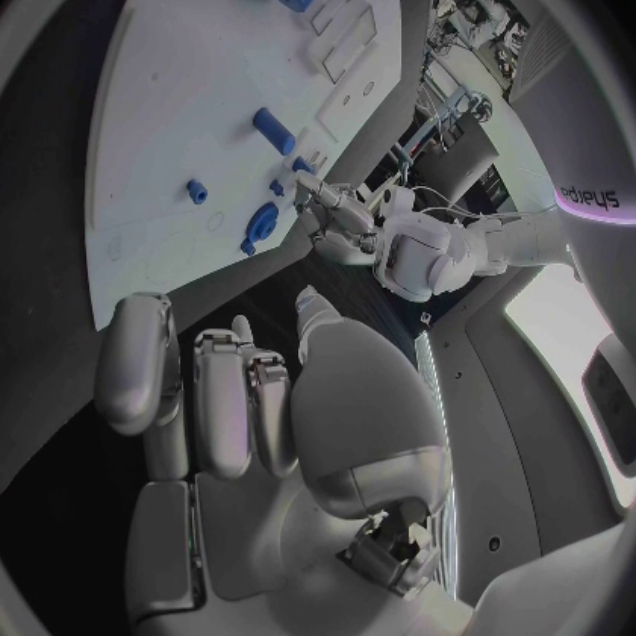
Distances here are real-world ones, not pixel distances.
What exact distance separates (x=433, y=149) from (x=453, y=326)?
2.062m

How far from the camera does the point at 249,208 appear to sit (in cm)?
24.7

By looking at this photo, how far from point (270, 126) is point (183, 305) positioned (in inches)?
9.95

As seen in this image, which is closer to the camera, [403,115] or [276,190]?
[276,190]

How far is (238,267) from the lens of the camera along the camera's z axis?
1.219ft

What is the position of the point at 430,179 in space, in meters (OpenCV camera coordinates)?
(0.846, -0.819, 1.269)

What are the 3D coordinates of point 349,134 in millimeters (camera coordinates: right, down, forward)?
(58, -254, 299)

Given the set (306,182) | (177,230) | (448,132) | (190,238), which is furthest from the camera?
(448,132)

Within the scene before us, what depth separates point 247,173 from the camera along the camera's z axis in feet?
0.593

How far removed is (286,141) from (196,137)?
6.5 centimetres

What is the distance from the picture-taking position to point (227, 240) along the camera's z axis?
10.13 inches

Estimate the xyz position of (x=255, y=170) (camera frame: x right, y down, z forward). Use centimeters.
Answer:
(-6.5, -12.8, 19.1)

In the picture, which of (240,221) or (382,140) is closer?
(240,221)

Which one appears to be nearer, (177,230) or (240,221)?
(177,230)

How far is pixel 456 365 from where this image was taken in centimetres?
215.5

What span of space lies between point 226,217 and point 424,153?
5.488ft

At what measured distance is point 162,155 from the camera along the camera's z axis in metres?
0.088

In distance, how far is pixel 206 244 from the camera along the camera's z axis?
0.221 metres

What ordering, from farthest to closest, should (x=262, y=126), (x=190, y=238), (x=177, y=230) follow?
(x=190, y=238)
(x=177, y=230)
(x=262, y=126)

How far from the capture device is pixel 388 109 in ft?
1.150

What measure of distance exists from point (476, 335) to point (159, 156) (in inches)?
115.27

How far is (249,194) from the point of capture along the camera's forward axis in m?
0.224

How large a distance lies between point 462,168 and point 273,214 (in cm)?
150.0
